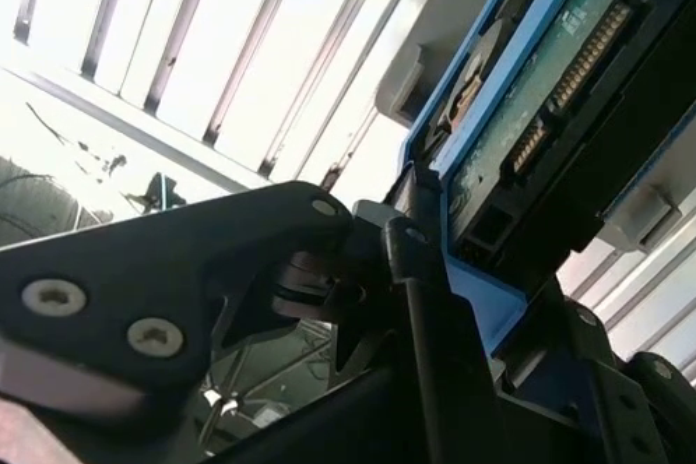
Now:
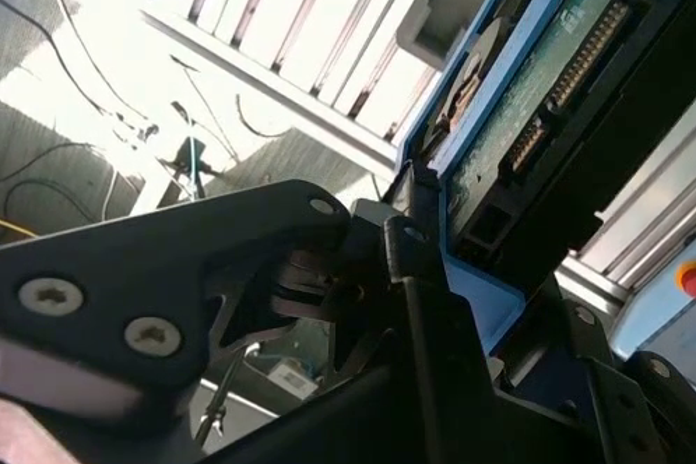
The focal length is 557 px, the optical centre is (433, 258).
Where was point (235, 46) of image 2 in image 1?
[150, 108]
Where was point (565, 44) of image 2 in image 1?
moved
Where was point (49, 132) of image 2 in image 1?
[6, 163]
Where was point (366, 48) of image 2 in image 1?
[334, 113]
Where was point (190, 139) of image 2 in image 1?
[160, 174]
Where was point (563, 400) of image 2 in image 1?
on the gripper
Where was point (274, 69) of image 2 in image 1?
[208, 139]
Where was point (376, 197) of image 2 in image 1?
hidden
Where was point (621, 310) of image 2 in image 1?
hidden
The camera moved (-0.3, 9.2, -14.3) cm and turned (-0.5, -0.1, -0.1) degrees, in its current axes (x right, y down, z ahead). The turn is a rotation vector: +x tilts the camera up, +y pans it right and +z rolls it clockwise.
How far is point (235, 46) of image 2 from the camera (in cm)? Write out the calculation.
Match in image 1: (150, 108)
Lens distortion: small
Without the rotation = (150, 108) rotated by (0.5, 0.1, 0.1) degrees = (151, 102)
Parallax in x = 151 - 235 = -84 px
Pixels from centre = 151 - 433 = -282 px
Depth = (focal length * move right - pixels from centre * move ahead) / parallax = (557 * (-0.3) - (-282) * (-14.3)) / (-84) = (-167.1 - 4032.6) / (-84) = -4199.7 / (-84) = 50.0 cm
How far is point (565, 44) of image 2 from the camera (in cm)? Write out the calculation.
Match in image 1: it moved, so can't triangulate
Estimated depth ≈ 12.3 cm
